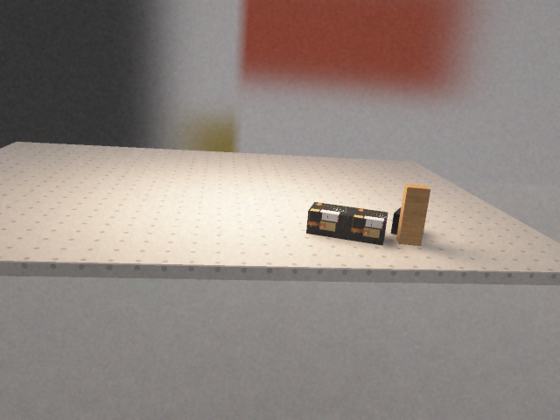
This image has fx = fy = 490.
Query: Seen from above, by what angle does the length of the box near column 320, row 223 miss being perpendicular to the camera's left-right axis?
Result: around 76°
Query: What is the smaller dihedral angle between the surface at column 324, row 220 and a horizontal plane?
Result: around 90°
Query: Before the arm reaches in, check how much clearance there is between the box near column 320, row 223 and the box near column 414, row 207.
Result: around 1.1 in
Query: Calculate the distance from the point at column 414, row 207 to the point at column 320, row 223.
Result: around 8.2 in
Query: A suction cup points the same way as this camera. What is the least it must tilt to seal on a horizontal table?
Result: around 73°
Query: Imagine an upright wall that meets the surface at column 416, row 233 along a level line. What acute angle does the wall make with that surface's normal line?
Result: around 90°
